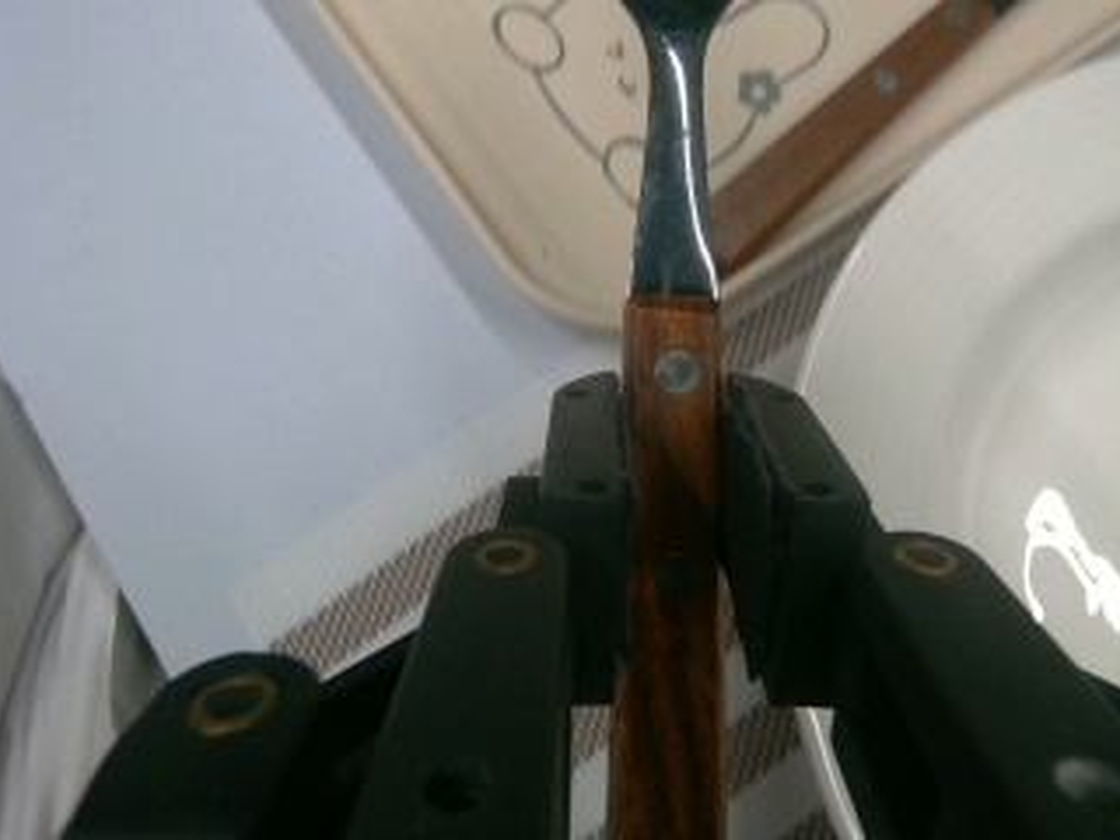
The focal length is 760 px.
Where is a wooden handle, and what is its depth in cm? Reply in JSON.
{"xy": [768, 190], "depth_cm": 16.6}
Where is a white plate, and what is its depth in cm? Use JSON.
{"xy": [1079, 369], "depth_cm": 16.4}
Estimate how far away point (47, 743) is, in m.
0.15
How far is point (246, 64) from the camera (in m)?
0.19
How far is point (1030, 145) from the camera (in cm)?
14.6
